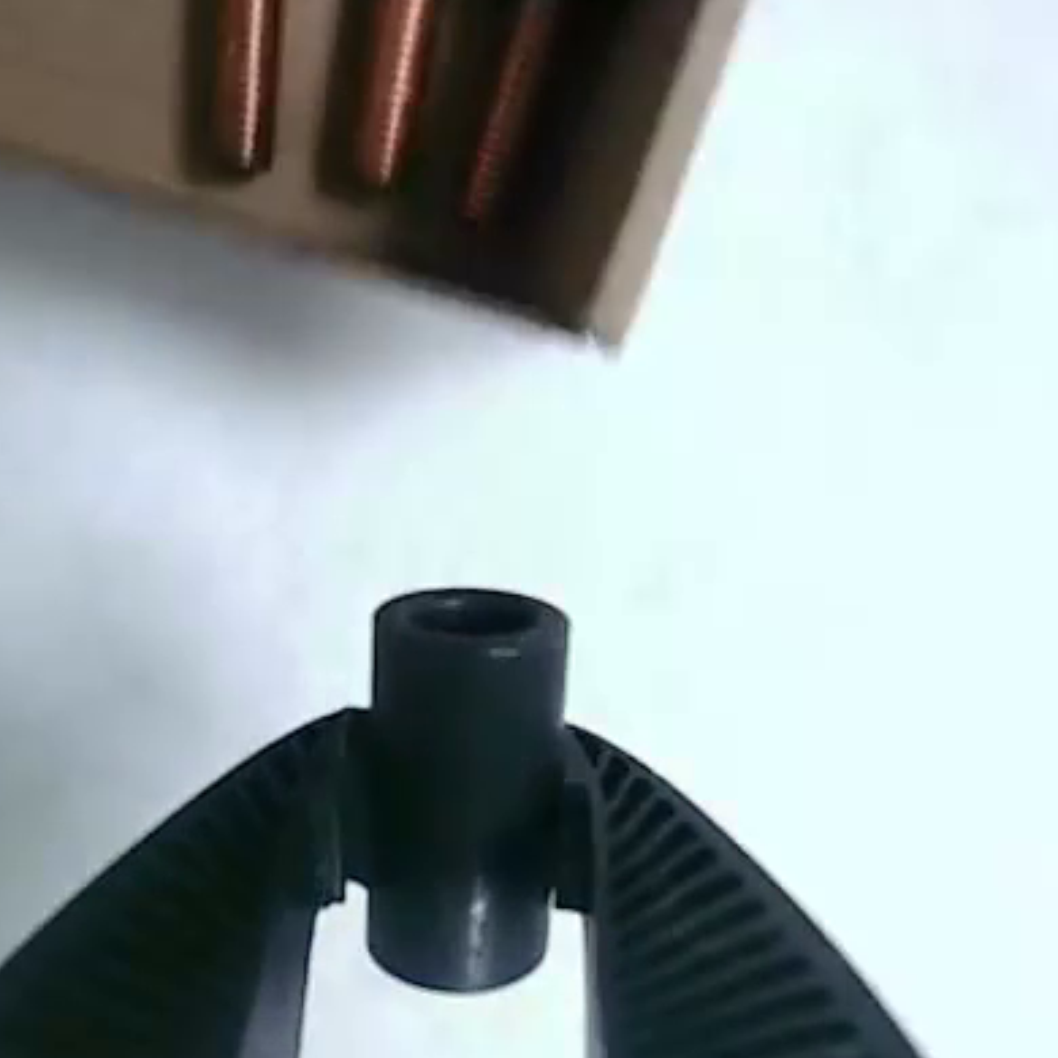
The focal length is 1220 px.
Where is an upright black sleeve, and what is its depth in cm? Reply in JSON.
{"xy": [470, 660], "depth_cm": 11.8}
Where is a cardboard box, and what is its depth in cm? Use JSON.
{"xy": [20, 44], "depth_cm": 16.3}
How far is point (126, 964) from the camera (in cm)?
9.5
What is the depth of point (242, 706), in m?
0.193
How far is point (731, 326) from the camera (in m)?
0.178
